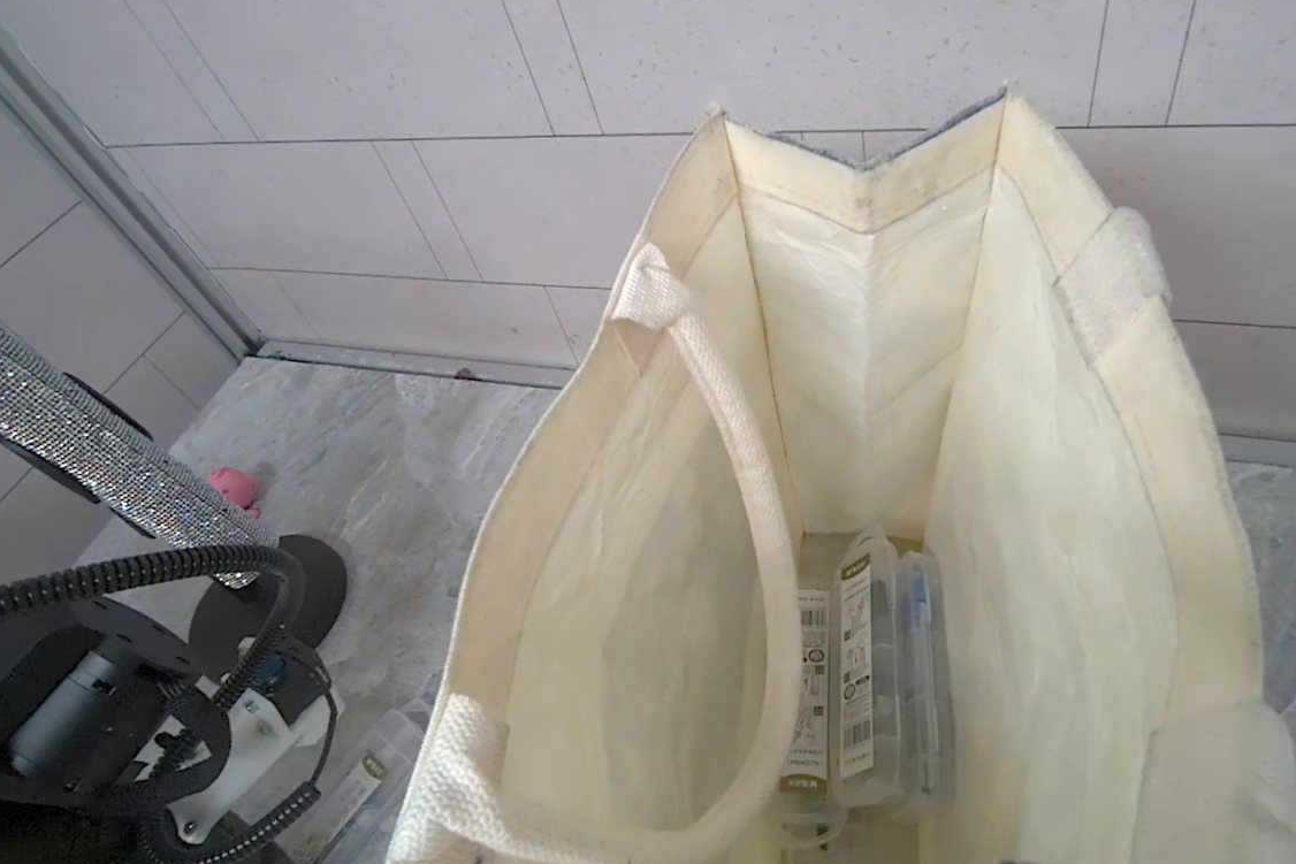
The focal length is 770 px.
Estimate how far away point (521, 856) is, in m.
0.190
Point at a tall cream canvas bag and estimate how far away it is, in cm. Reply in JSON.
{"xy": [892, 343], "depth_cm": 35.4}
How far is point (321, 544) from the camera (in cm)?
60.5
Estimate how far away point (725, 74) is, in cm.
45.1
